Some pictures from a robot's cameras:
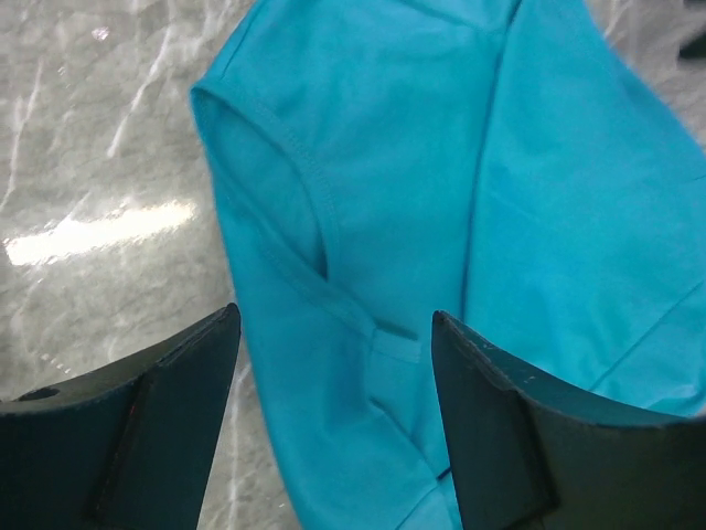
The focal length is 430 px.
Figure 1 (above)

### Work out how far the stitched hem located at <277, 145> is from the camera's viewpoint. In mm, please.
261 millimeters.

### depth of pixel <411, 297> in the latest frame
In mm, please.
294 millimeters.

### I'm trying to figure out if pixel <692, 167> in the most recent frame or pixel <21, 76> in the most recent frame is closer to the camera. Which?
Pixel <21, 76> in the most recent frame.

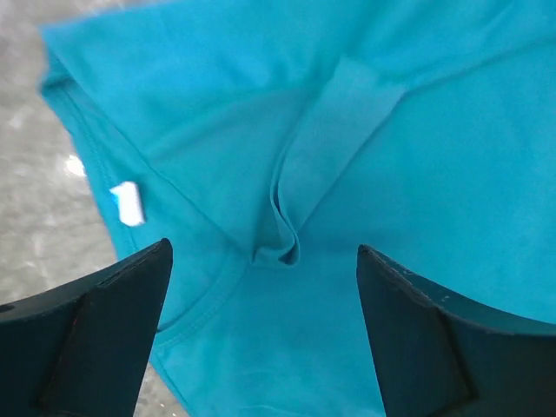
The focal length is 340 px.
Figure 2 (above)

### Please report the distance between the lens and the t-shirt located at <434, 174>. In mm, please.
236 millimeters.

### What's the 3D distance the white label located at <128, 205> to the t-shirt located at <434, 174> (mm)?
206 millimeters.

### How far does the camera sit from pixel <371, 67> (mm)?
222 millimeters.

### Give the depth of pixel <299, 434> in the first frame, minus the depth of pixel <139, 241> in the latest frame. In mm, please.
53 millimeters.

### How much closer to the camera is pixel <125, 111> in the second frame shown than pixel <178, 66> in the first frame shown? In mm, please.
39 millimeters.

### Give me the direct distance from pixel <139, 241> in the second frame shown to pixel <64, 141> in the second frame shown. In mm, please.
77 millimeters.

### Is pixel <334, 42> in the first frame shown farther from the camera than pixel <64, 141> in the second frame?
Yes.

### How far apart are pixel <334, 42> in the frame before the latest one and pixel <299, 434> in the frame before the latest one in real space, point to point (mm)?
246 millimeters.

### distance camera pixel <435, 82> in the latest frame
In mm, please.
230 millimeters.

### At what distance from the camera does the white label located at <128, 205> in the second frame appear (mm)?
211 millimeters.

